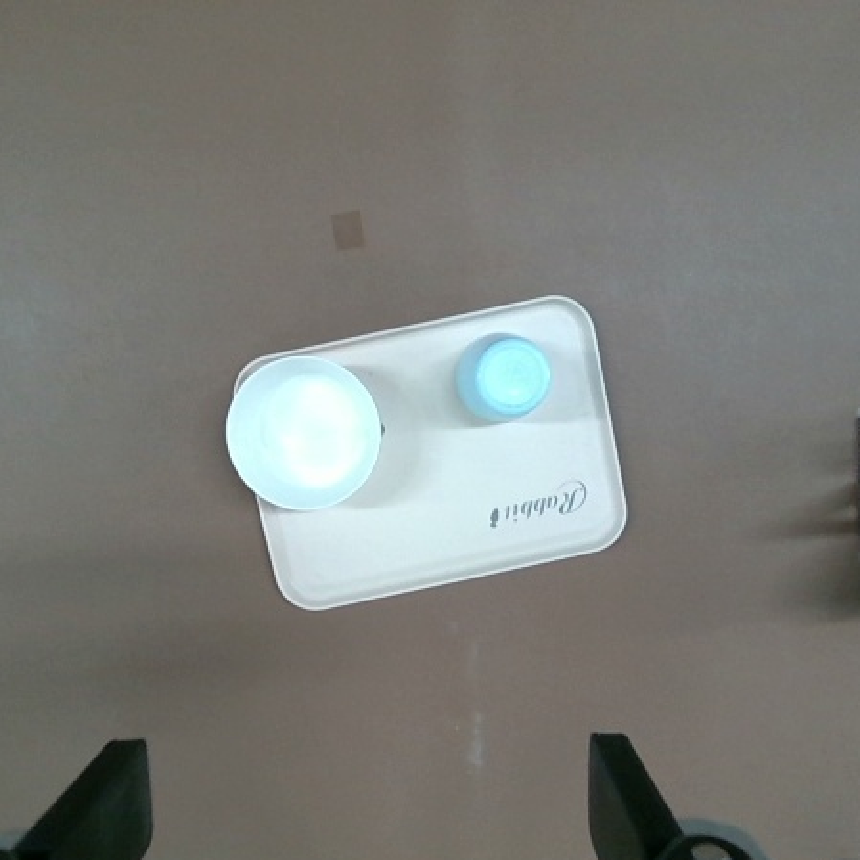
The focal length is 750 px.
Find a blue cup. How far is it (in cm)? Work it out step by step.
Location: (502, 378)
Endpoints: (454, 378), (550, 378)
Size in pixels = 550 - 454 = 96 px
Physical size ≈ 7.5 cm
Distance from the camera = focal length · physical size / size in pixels = 750 · 7.5 / 96 = 58.6 cm
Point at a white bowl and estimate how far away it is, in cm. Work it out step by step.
Location: (301, 431)
Endpoints: (226, 433), (382, 433)
Size in pixels = 382 - 226 = 156 px
Physical size ≈ 11.9 cm
Distance from the camera = focal length · physical size / size in pixels = 750 · 11.9 / 156 = 57.2 cm
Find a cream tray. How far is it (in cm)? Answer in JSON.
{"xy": [462, 527], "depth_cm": 63.8}
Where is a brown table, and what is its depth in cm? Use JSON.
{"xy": [89, 230], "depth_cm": 60.9}
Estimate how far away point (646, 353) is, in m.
0.629
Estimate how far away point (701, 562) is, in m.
0.648
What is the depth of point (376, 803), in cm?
66.3
